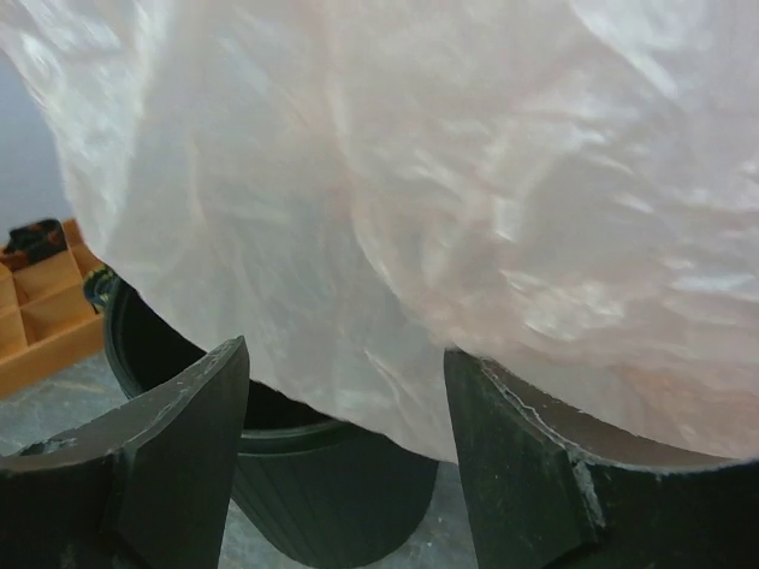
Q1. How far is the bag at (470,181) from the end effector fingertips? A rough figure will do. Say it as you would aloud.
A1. six centimetres

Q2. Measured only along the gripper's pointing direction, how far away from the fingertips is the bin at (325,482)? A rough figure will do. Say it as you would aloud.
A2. two centimetres

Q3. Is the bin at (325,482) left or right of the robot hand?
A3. left

